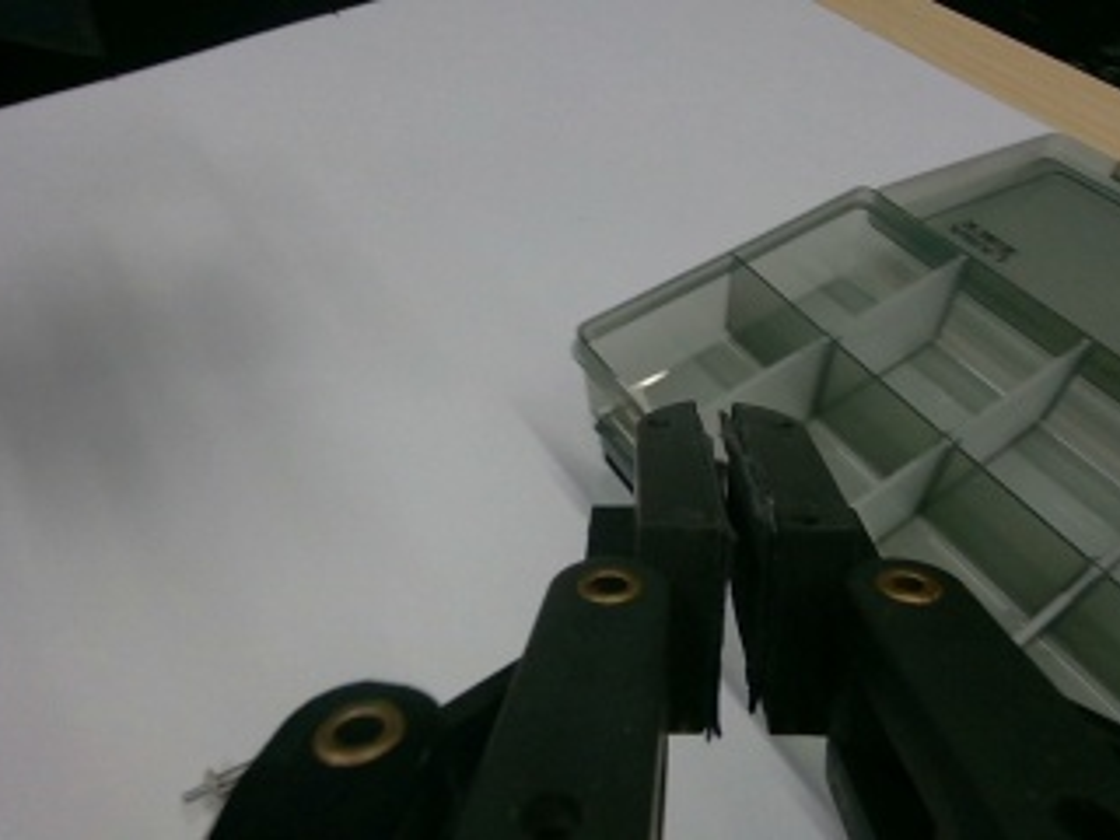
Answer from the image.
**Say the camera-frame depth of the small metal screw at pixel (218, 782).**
19.7 cm.

